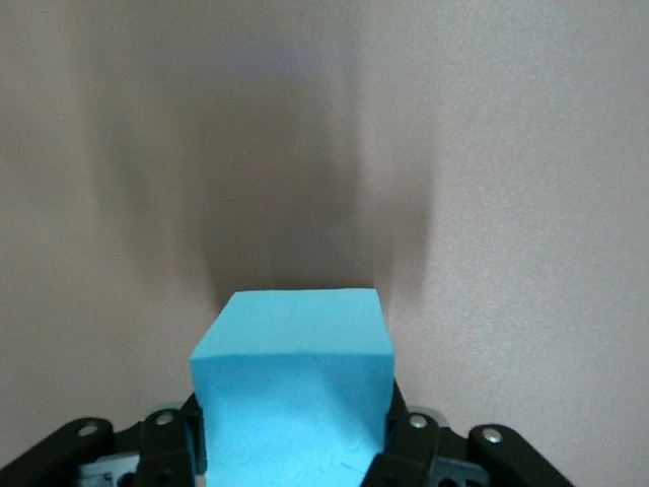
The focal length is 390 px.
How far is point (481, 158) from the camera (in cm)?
15.1
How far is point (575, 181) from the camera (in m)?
0.148
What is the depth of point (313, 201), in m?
0.165
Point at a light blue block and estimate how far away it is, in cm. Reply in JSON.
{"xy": [294, 365], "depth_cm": 11.4}
